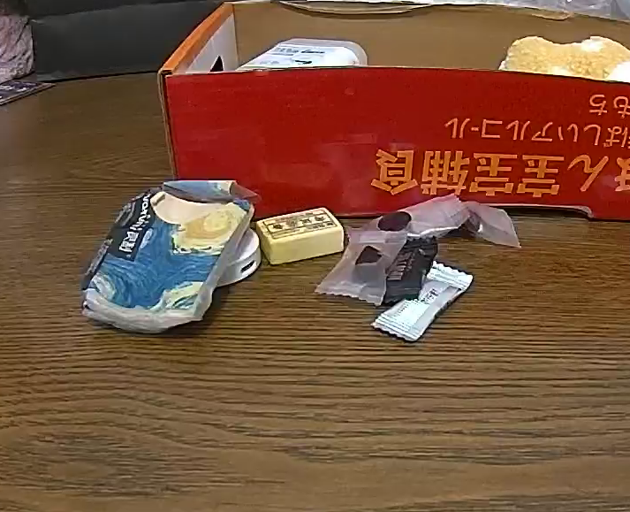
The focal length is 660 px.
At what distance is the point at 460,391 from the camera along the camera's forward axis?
0.641 feet

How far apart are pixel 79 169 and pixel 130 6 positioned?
0.828 feet

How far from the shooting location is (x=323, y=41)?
431 millimetres

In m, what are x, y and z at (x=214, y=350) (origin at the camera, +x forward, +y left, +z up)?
(0.217, 0.034, -0.031)

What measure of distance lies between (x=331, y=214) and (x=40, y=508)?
0.181 metres

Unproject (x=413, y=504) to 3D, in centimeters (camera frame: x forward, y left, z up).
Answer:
(15.8, -2.5, -6.3)

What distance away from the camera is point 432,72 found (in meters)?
0.259

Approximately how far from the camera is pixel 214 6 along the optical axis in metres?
0.550

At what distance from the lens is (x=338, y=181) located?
287 millimetres

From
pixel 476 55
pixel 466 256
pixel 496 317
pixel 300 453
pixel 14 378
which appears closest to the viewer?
pixel 300 453

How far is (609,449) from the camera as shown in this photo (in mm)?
171

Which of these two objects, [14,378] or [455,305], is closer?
[14,378]

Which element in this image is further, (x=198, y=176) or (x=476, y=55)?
(x=476, y=55)

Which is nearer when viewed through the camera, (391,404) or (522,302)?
(391,404)

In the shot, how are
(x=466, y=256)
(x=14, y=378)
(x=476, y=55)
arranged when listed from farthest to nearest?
(x=476, y=55)
(x=466, y=256)
(x=14, y=378)

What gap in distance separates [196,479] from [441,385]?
0.261ft

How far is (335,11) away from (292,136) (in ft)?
0.730

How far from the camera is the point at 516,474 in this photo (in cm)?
16.6

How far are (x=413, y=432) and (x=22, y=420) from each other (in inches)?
4.76

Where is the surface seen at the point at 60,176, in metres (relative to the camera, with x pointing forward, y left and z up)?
(0.364, 0.147, 0.050)

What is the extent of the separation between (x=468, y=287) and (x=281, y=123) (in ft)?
0.335

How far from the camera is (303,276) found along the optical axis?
254 mm

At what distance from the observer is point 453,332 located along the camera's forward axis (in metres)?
0.221
